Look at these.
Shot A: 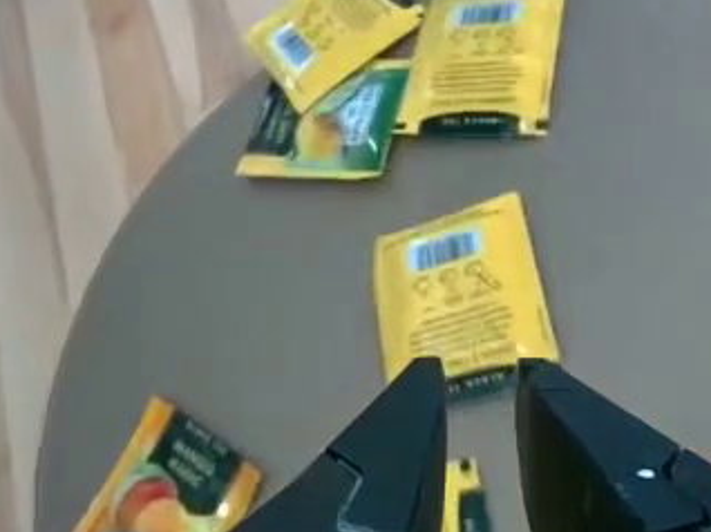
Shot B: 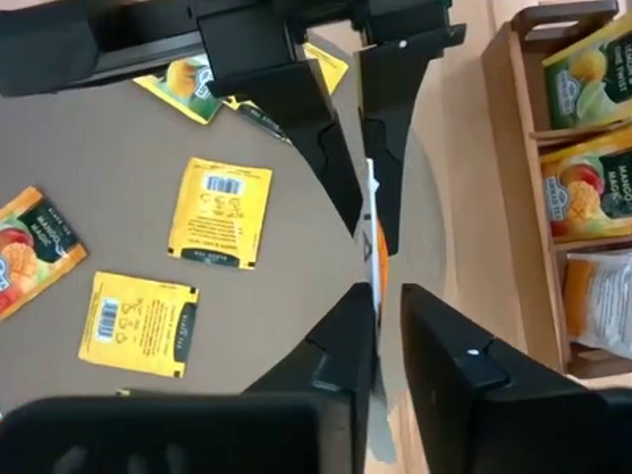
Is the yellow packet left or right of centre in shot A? right
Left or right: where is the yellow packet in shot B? left
